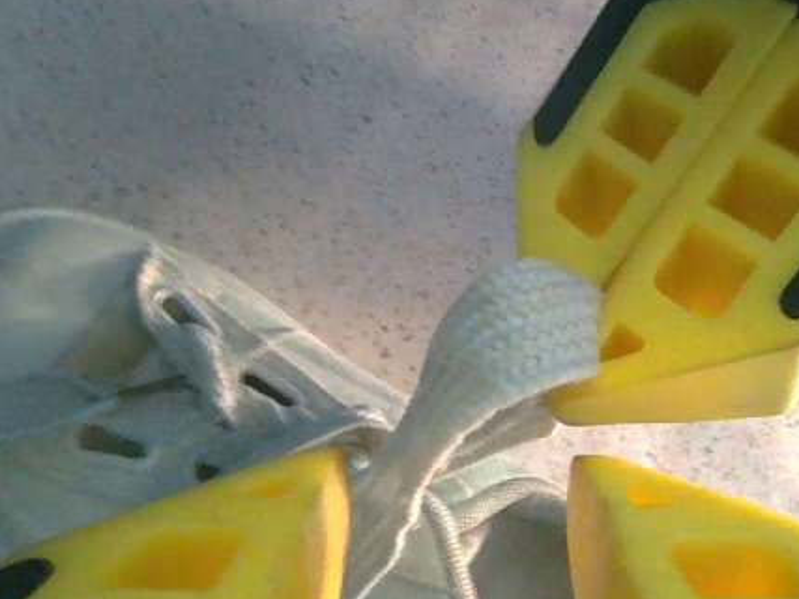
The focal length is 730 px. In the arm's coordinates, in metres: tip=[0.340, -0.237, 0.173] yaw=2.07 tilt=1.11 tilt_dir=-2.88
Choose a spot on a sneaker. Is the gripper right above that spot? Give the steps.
Sneaker: pixel (79, 373)
Spot straight below the gripper: (438, 504)
Offset right in the picture ≈ -0.054 m
Offset up in the picture ≈ 0.047 m
Picture right, in the arm's axes = (cos(yaw), sin(yaw)) = (cos(2.07), sin(2.07)) = (-0.479, 0.878)
Picture up, in the arm's axes = (-sin(yaw), cos(yaw)) = (-0.878, -0.479)
Move = offset right × picture right + offset up × picture up = -0.054 × (-0.479, 0.878) + 0.047 × (-0.878, -0.479) = (-0.015, -0.070) m
Goal = tip + move = (0.340, -0.237) + (-0.015, -0.070) = (0.325, -0.307) m
Length of the move = √((-0.015)² + (-0.070)²) = 0.072 m
Lined up (within 0.02 m)? 0.072 ≥ 0.02, so no
